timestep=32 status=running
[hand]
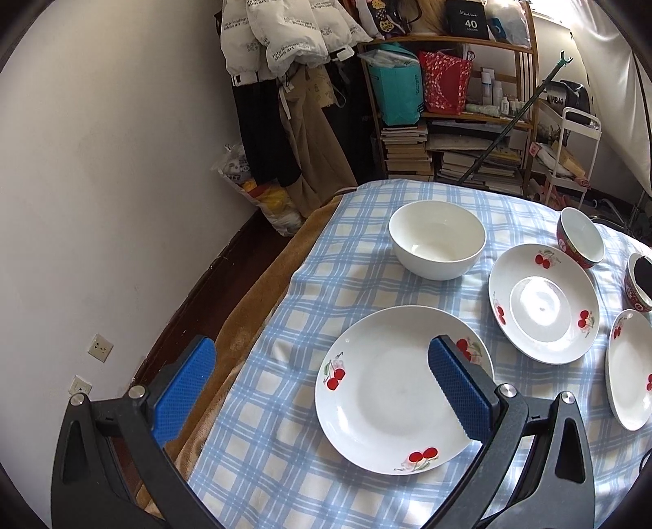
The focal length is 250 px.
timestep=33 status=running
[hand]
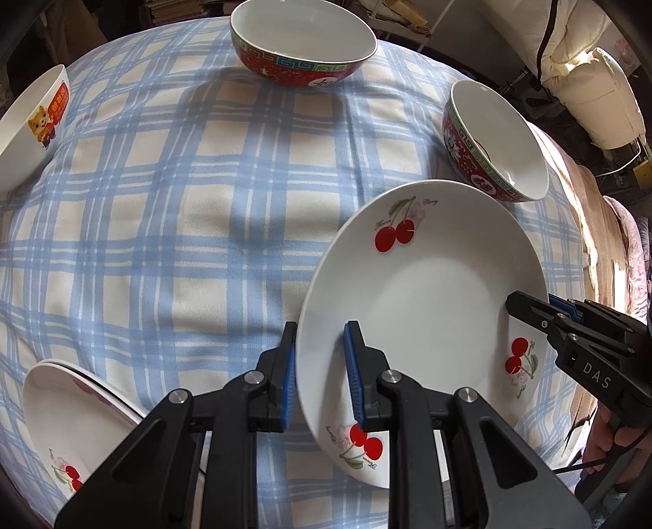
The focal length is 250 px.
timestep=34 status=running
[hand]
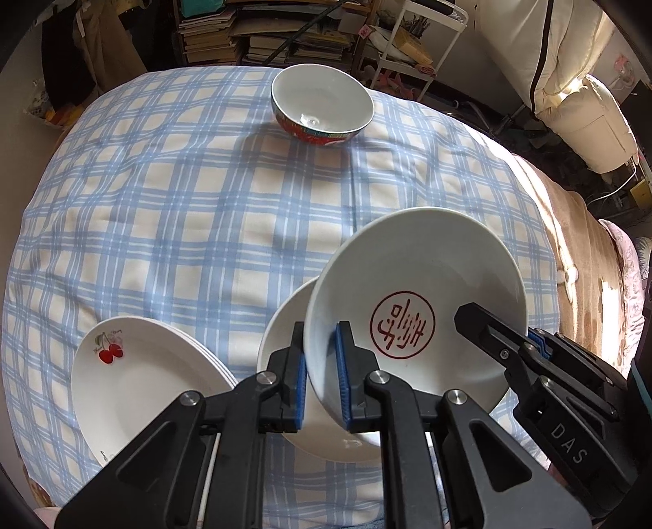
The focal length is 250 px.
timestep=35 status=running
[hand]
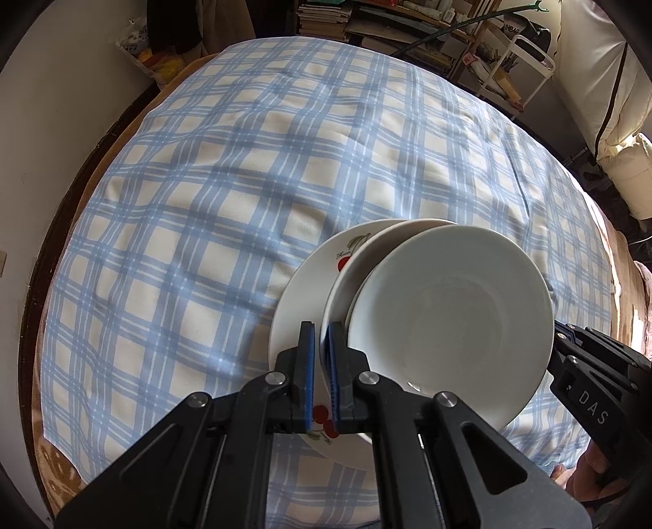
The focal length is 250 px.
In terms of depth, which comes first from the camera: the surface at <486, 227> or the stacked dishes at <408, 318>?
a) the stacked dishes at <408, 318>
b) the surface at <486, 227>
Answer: a
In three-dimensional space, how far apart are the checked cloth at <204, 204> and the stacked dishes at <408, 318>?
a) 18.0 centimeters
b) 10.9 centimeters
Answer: a
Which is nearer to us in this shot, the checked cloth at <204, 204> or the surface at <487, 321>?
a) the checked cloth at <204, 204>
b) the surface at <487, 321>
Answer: b
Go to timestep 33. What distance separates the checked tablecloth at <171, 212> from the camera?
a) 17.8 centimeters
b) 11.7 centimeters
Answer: b
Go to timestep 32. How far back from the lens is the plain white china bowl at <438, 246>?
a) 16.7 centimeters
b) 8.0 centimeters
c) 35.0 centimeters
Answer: c
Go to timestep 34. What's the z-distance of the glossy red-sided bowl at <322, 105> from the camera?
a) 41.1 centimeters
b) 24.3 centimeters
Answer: b
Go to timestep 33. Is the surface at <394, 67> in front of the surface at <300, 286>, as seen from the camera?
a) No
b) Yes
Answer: a
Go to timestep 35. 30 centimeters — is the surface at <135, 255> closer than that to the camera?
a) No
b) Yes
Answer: b
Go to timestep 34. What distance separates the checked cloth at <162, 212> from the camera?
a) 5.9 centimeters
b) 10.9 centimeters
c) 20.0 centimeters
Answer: c
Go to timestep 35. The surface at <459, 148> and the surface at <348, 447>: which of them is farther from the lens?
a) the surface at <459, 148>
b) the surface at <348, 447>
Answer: a
